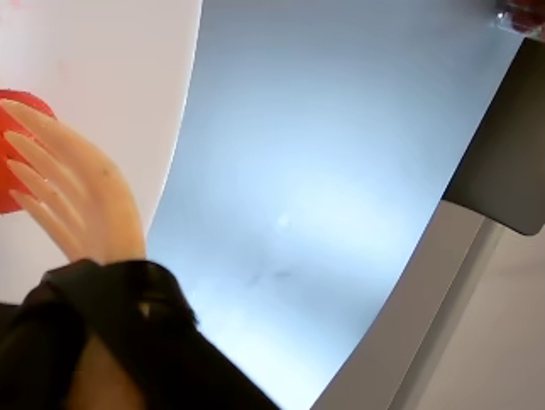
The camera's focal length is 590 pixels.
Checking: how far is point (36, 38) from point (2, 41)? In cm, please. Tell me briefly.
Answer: Around 1.3 cm, point to point.
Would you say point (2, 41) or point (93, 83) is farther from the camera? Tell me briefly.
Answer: Point (93, 83), I'd say.
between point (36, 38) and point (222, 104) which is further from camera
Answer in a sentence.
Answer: That's point (222, 104).
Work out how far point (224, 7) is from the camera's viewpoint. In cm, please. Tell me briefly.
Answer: 24.6 cm or so.
